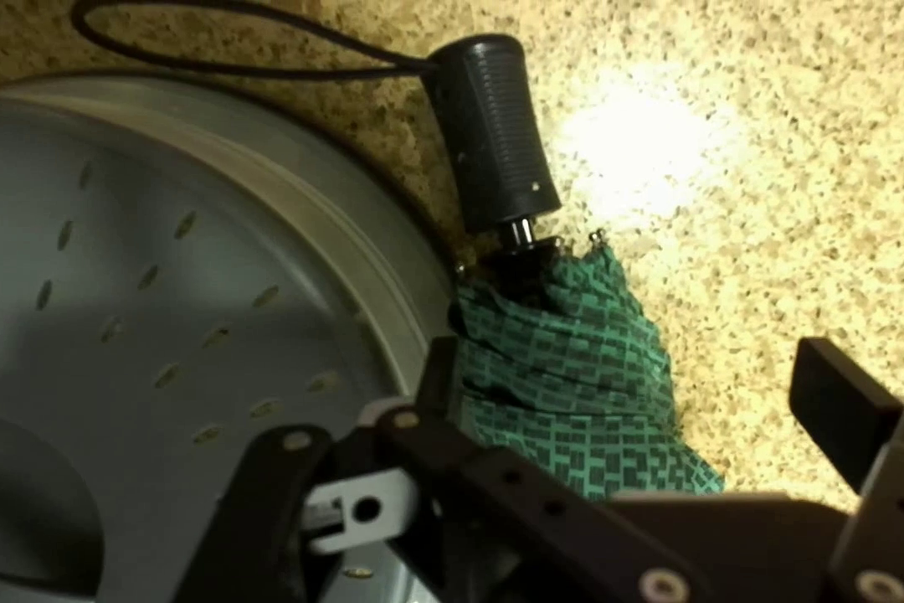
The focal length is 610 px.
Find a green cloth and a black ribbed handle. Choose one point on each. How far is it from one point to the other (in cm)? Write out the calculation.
Green cloth: at (566, 365), depth ≈ 18.6 cm
Black ribbed handle: at (476, 82), depth ≈ 18.5 cm
Gap in the image plane ≈ 9.0 cm
Depth gap = 18.6 − 18.5 = 0.1 cm
Total distance = √(gap in the image plane² + depth gap²) = √(9.0² + 0.1²) = 9.0 cm
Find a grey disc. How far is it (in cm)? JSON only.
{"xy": [213, 273], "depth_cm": 14.4}
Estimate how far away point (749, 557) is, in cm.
8.5
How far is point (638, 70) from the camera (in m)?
0.229
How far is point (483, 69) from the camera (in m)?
0.185
